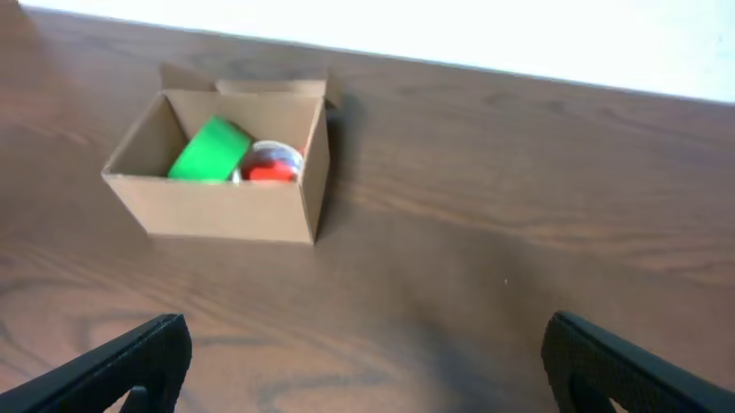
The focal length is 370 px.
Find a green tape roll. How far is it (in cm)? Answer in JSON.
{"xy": [213, 154], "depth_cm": 40.3}
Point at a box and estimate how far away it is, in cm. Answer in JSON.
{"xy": [248, 210], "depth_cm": 36.2}
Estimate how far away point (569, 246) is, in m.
0.406
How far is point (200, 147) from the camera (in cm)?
40.0
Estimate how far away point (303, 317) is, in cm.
35.8
